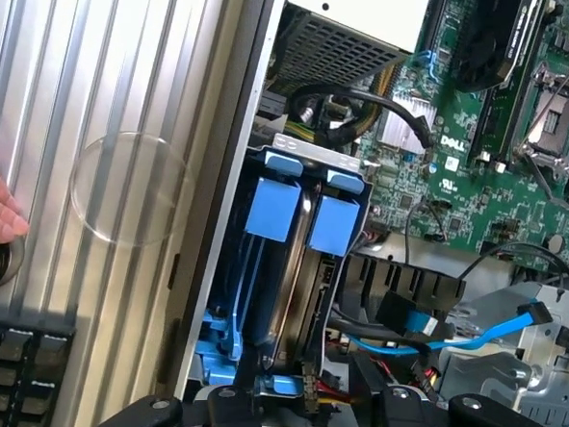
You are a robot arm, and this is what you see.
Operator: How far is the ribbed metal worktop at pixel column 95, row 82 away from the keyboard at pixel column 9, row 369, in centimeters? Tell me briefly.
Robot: That's roughly 22.7cm.
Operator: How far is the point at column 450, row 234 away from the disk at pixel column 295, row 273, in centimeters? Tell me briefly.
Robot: That's roughly 23.6cm.
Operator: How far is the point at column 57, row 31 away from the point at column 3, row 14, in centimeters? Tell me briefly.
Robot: That's roughly 3.6cm.
